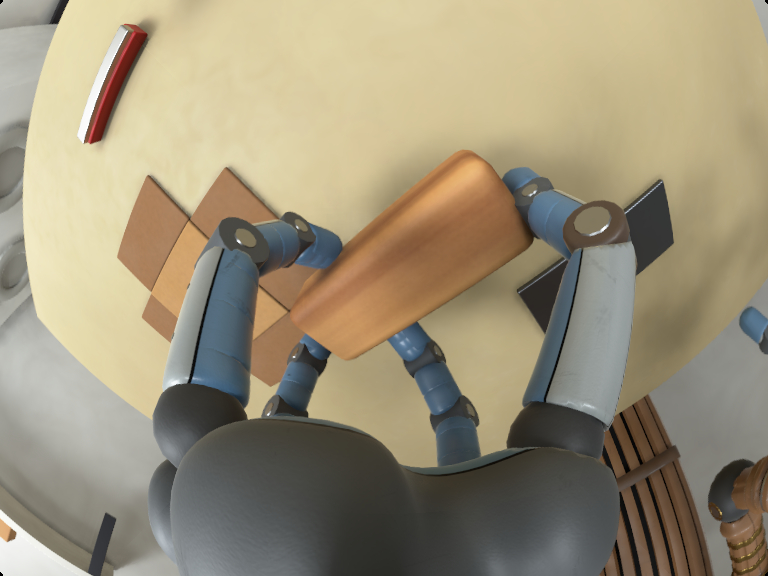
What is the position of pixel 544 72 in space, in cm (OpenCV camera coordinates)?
(10.6, -14.3, 13.1)

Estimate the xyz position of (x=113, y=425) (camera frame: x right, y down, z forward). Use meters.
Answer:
(-1.658, 0.843, 1.055)

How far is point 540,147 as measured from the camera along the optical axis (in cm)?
16.3

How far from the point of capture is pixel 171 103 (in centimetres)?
14.3

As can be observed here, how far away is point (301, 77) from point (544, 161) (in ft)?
0.568

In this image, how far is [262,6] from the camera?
0.110 meters

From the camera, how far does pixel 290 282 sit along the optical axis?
0.747 ft

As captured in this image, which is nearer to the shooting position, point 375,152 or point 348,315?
point 348,315

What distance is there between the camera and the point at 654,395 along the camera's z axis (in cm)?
101.9

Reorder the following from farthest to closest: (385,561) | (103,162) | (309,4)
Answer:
(103,162) → (309,4) → (385,561)

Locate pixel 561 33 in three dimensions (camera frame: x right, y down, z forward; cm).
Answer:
(11.9, -17.1, 11.2)

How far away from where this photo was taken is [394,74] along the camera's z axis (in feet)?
0.468

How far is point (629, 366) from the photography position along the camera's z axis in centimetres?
30.1

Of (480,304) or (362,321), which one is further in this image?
(480,304)

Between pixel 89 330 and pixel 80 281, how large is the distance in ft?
0.408

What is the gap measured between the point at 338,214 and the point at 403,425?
0.297 metres

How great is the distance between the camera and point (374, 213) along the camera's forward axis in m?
0.198

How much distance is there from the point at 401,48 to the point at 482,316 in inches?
8.71

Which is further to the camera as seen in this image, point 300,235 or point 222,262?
point 300,235

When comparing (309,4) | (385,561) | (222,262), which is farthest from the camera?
(309,4)

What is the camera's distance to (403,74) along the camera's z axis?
5.61 inches

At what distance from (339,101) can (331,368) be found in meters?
0.249

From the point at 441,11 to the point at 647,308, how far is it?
0.361 meters
